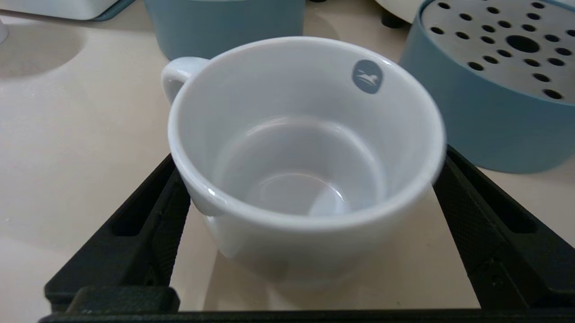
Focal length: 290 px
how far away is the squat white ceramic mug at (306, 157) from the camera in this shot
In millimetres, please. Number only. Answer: 143
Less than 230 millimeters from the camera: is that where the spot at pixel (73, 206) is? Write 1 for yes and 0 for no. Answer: 1
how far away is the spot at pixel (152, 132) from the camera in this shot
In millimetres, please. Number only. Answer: 197
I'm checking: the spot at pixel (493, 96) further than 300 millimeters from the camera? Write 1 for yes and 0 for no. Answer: 0
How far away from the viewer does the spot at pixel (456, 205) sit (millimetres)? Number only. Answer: 96
